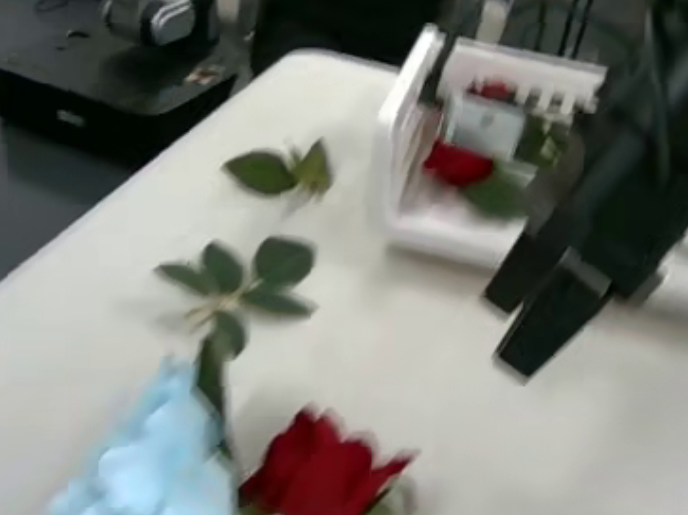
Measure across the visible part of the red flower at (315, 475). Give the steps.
Physical size ≈ 6.2 cm
Edges: (268, 452), (372, 504)
Apparent size = √((372 - 268)² + (504 - 452)²) = 116 px
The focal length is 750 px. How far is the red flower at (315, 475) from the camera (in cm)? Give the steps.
Depth = focal length · physical size / apparent size = 750 · 6.2 / 116 = 40.1 cm
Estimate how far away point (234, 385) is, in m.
0.510
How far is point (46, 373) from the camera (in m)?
0.493
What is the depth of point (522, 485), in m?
0.476
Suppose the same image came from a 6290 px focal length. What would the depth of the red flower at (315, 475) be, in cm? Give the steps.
Depth = focal length · physical size / apparent size = 6290 · 6.2 / 116 = 336.2 cm
